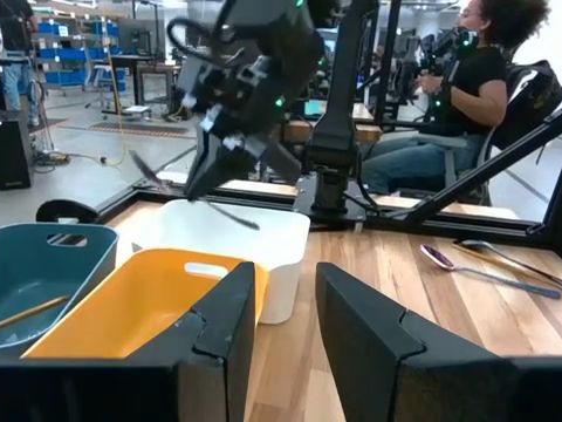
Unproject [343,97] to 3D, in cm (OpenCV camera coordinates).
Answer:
(9.7, -17.7, 60.4)

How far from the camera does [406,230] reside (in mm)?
667

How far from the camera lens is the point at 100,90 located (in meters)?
5.26

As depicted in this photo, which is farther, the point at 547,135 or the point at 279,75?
the point at 547,135

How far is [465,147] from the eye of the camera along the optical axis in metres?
1.56

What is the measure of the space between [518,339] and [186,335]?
1.554ft

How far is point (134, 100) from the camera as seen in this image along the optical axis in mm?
5307

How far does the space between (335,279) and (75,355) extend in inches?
11.25

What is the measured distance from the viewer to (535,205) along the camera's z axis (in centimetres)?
303.2

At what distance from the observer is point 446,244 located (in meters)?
0.63

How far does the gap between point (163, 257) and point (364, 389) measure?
0.35 meters

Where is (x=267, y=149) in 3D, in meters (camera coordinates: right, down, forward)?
(-0.012, -0.053, 0.327)

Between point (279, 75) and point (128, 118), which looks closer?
point (279, 75)

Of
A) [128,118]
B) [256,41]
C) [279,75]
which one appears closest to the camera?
[256,41]

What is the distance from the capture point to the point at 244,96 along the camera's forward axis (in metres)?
0.36

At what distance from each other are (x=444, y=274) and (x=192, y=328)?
545mm

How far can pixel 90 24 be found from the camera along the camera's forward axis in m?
4.87

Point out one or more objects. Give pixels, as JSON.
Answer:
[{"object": "person", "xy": [464, 81]}]
